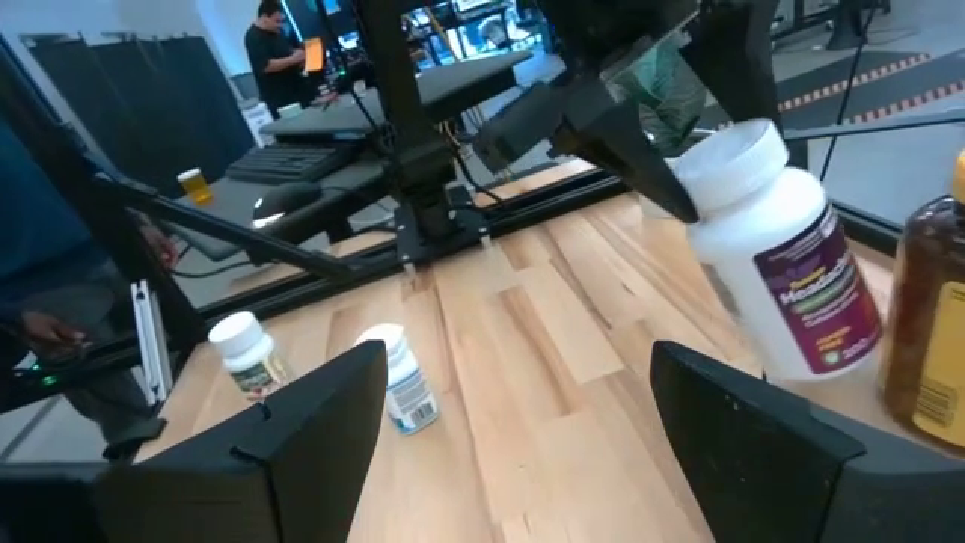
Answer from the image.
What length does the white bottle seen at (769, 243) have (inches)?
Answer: 5.2
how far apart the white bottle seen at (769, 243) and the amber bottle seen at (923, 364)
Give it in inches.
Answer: 4.2
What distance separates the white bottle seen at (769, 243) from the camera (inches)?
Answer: 8.6
